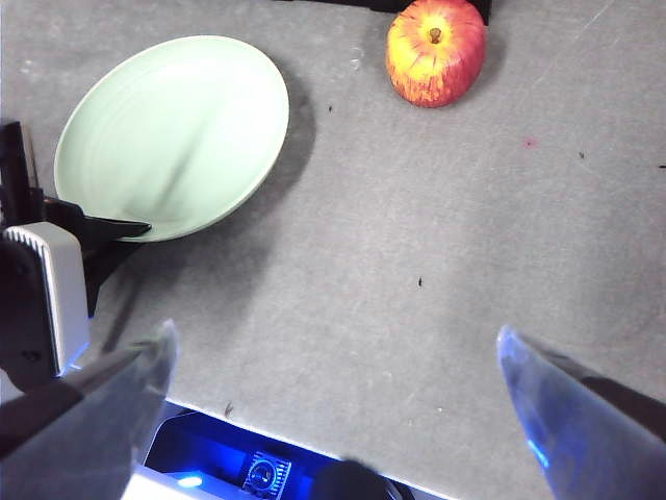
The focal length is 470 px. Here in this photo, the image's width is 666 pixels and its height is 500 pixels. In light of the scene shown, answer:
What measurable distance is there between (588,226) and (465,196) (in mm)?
84

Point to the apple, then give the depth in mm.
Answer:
[434,51], 317 mm

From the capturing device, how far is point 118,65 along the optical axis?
0.449 metres

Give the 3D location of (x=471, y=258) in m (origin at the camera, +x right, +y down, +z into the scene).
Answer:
(0.092, 0.007, 0.332)

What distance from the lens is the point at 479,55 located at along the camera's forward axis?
32.4 cm

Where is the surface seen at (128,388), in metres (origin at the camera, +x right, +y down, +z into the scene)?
(-0.045, 0.030, 0.100)

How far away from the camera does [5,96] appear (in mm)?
463

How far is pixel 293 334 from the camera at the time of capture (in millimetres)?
339

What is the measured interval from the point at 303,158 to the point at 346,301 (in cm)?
12.4

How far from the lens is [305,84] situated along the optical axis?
40.3 centimetres

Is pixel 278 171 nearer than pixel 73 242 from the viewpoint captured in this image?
No

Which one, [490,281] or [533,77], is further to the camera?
[533,77]

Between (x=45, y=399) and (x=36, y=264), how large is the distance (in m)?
0.160

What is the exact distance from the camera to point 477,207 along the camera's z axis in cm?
34.2

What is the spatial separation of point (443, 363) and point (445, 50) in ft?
0.687

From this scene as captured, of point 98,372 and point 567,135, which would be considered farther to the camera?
point 567,135

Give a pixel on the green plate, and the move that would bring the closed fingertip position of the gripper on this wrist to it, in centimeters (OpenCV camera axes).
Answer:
(171, 131), offset (-14.9, -12.8, 28.0)

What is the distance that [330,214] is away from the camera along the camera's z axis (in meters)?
0.363

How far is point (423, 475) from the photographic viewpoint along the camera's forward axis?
296 millimetres
